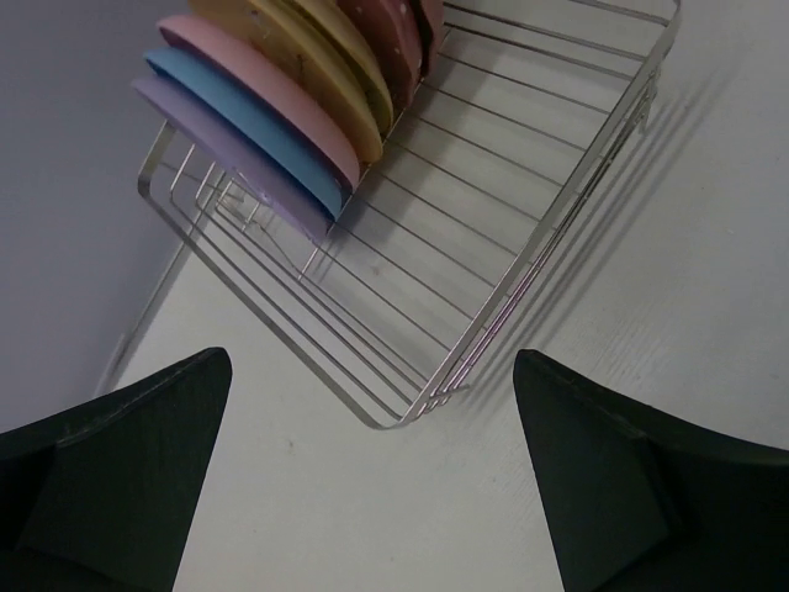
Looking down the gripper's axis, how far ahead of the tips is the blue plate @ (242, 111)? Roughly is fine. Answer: Roughly 9 inches.
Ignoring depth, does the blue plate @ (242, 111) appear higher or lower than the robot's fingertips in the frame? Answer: Higher.
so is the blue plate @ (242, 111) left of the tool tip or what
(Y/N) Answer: Y.
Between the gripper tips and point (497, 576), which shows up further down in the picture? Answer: Point (497, 576).
